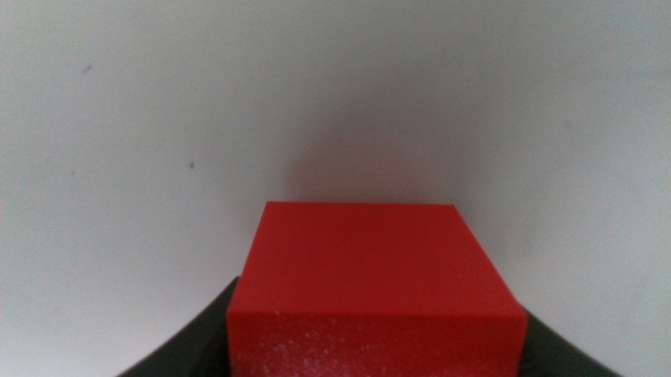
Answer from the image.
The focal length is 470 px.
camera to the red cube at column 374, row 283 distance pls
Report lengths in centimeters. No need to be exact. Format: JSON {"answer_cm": 10}
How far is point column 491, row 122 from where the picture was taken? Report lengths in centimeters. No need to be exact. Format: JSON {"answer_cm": 13}
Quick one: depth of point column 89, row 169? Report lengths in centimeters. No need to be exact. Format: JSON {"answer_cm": 14}
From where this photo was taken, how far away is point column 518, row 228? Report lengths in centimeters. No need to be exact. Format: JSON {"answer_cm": 15}
